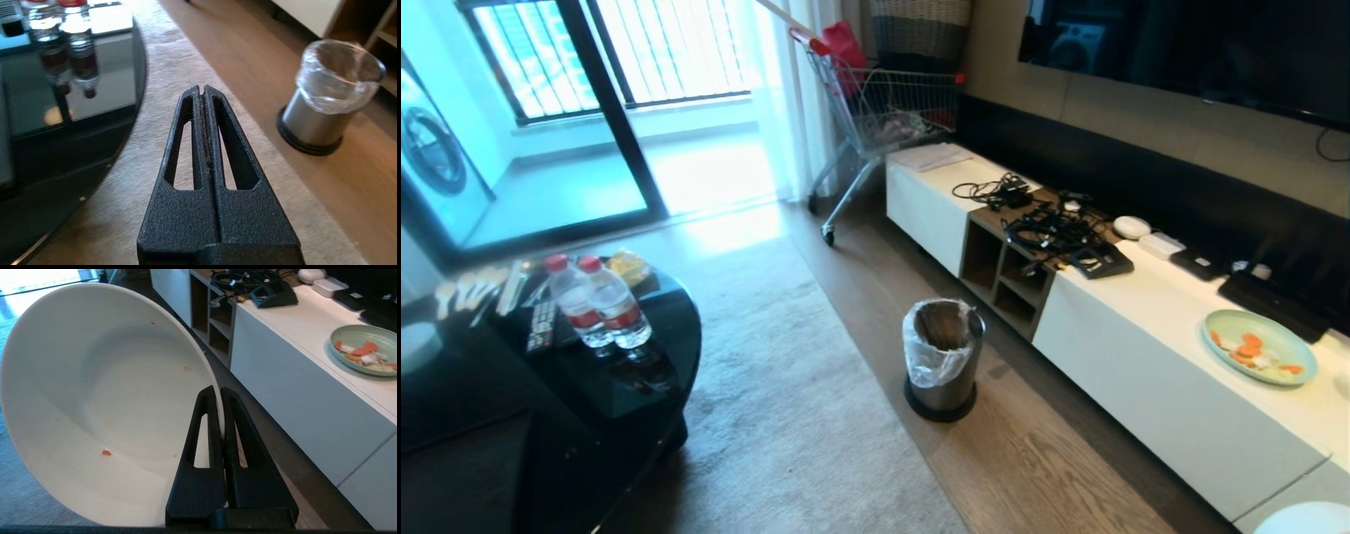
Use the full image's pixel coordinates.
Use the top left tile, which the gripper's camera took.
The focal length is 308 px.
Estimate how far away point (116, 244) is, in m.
0.793
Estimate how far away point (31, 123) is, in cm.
43.7
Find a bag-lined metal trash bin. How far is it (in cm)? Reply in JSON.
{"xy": [327, 98], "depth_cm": 81.7}
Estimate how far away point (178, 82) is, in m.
1.216
